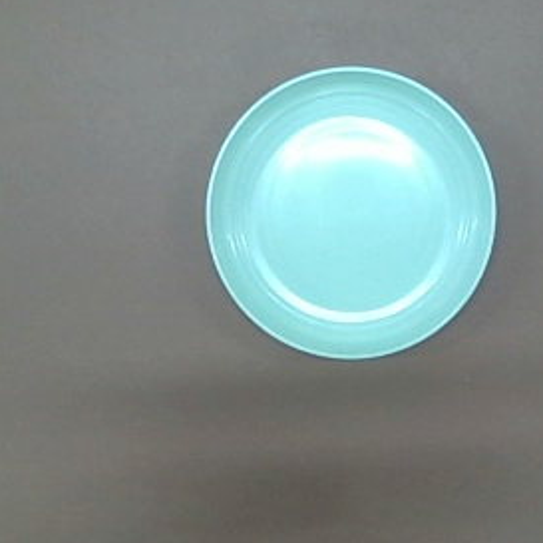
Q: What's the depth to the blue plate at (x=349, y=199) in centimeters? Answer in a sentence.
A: That's 54 centimetres.
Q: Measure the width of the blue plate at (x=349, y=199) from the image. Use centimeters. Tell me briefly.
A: 20 centimetres, roughly.
